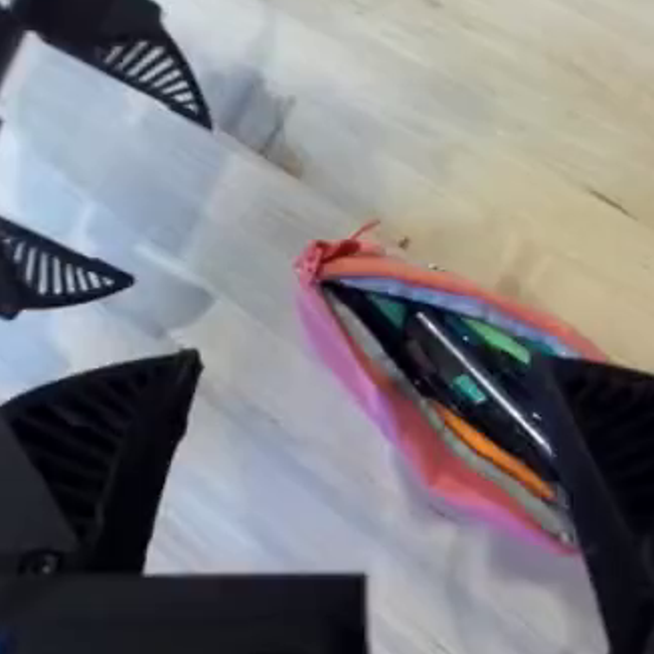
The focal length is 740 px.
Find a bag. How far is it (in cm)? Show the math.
Position in the image: (369, 294)
Edge pixels: (406, 463), (494, 295)
Size in pixels = √((494 - 406)² + (463 - 295)²) = 190 px
Physical size ≈ 9.9 cm
Depth = focal length × physical size / size in pixels = 740 × 9.9 / 190 = 38.6 cm
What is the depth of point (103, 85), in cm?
54.5
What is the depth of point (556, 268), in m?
0.440
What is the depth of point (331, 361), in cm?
43.2
